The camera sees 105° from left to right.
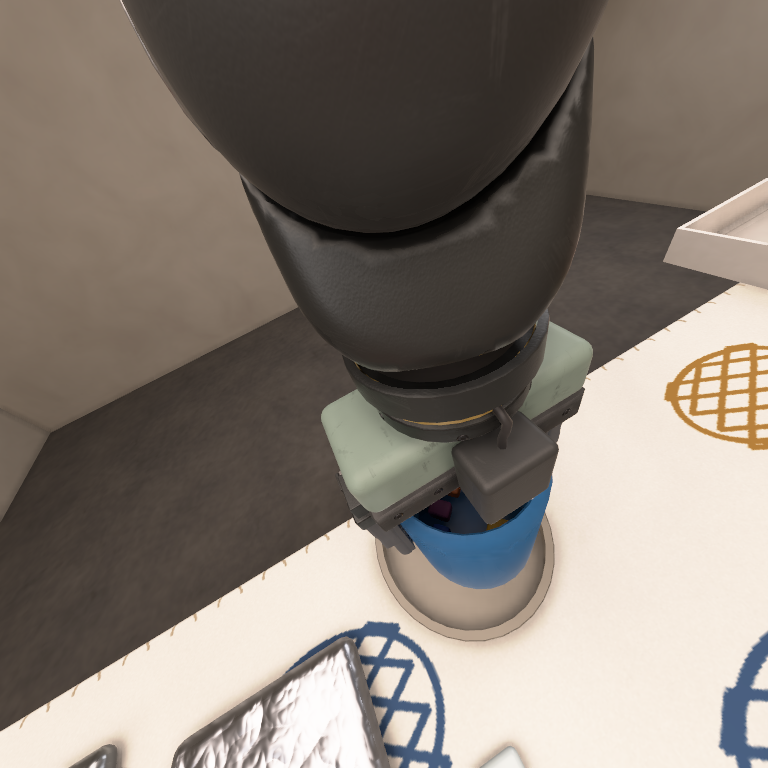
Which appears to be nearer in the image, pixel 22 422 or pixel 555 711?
pixel 555 711

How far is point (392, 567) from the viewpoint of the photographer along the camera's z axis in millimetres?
387

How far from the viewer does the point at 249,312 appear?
8.139ft

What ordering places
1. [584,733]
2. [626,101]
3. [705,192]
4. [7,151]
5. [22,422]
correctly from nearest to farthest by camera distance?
[584,733]
[7,151]
[705,192]
[626,101]
[22,422]

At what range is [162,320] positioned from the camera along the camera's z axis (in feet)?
7.372

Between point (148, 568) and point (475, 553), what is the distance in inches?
70.64

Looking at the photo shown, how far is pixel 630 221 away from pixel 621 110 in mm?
761

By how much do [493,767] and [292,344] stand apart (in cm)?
223.6

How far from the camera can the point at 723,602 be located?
28.9 centimetres

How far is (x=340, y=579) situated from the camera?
39.8 centimetres

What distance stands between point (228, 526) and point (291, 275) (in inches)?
63.67

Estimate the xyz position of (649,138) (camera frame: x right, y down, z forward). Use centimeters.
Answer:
(180.1, -166.5, 196.9)

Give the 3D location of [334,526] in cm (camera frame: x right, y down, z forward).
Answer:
(-20.7, 59.6, 121.5)

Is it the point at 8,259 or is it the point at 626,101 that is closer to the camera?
the point at 8,259

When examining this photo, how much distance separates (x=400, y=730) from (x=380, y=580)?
0.130 meters

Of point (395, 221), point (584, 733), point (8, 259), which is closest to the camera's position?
point (395, 221)

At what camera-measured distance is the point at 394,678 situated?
31.9 centimetres

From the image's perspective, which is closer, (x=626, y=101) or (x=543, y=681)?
(x=543, y=681)

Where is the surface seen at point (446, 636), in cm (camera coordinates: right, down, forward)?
(6.7, 27.0, 31.1)

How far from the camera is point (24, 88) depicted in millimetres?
1422

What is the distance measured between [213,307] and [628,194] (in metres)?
3.367

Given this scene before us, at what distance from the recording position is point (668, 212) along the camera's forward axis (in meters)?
2.007

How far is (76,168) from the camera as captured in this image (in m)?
1.635
